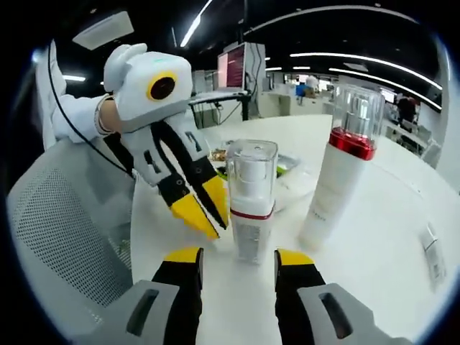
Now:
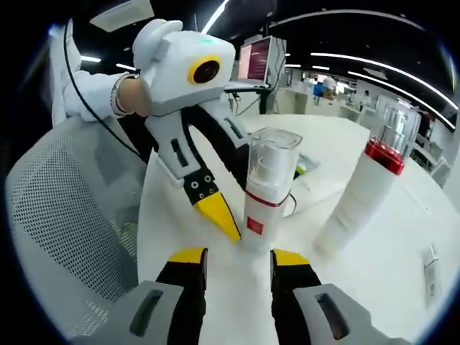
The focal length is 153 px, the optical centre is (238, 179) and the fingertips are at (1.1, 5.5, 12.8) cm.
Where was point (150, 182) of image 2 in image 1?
[138, 196]
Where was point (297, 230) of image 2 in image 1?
[281, 227]
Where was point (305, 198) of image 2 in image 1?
[287, 196]
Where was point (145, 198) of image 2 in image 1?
[135, 212]
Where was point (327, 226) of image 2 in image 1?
[307, 220]
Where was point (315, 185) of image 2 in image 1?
[295, 183]
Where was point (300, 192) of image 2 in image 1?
[281, 191]
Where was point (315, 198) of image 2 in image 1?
[297, 194]
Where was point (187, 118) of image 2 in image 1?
[156, 133]
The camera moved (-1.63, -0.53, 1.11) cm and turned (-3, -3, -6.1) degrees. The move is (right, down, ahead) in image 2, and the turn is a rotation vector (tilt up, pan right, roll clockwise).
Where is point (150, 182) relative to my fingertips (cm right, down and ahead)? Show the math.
Match in image 1: (138, 196)
Lens distortion: too large to triangulate
Estimated depth ≈ 24.6 cm
Right of the camera ≈ -16.0 cm
Down from the camera ≈ 0.5 cm
From the fingertips = (right, down, depth) − fingertips = (-16.0, 0.5, 24.6) − (1.1, 5.5, 12.8) = (-17.1, -5.0, 11.8) cm
Between the fingers? no
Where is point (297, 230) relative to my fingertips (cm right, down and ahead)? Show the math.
Match in image 1: (281, 227)
Lens distortion: too large to triangulate
Estimated depth ≈ 17.2 cm
Right of the camera ≈ 7.3 cm
Down from the camera ≈ 6.2 cm
From the fingertips = (right, down, depth) − fingertips = (7.3, 6.2, 17.2) − (1.1, 5.5, 12.8) = (6.2, 0.7, 4.4) cm
Between the fingers? no
